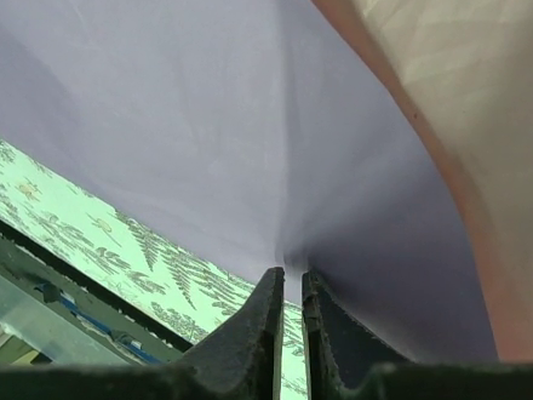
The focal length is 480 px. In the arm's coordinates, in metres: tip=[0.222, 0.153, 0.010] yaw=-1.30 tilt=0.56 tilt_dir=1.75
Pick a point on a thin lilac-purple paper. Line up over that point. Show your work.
Thin lilac-purple paper: at (161, 66)
Spot straight below the gripper: (298, 272)
Offset right in the picture: about -0.038 m
Offset up in the picture: about 0.062 m
Picture right, in the arm's axes = (cos(yaw), sin(yaw)) = (cos(-1.30), sin(-1.30)) = (0.267, -0.964)
Picture up, in the arm's axes = (-sin(yaw), cos(yaw)) = (0.964, 0.267)
Move = offset right * picture right + offset up * picture up = -0.038 * (0.267, -0.964) + 0.062 * (0.964, 0.267) = (0.050, 0.053) m
Goal = tip + move = (0.222, 0.153) + (0.050, 0.053) = (0.272, 0.206) m
Distance to move = sqrt(0.050^2 + 0.053^2) = 0.073 m
Already lined up (within 0.02 m)? 0.073 >= 0.02, so no
